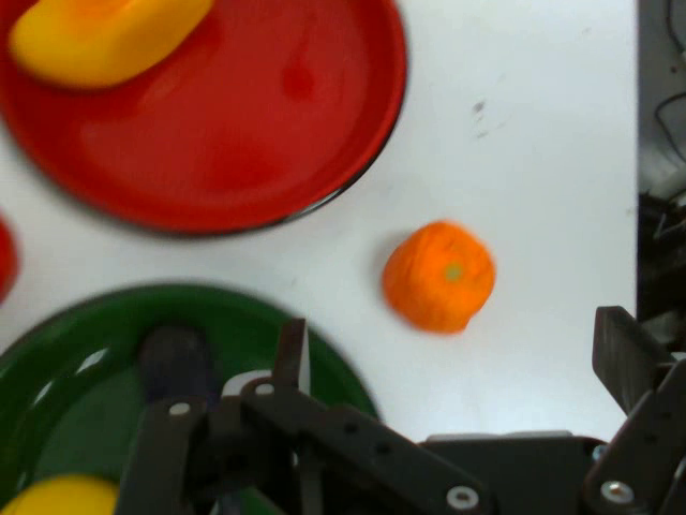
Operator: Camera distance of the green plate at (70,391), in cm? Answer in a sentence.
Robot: From the lens, the green plate at (70,391) is about 34.0 centimeters away.
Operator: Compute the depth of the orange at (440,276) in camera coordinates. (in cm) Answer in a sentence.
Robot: The range from the camera to the orange at (440,276) is 33.6 centimeters.
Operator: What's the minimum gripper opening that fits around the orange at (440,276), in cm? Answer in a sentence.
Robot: The span of the orange at (440,276) from edge to edge is 5.3 centimeters.
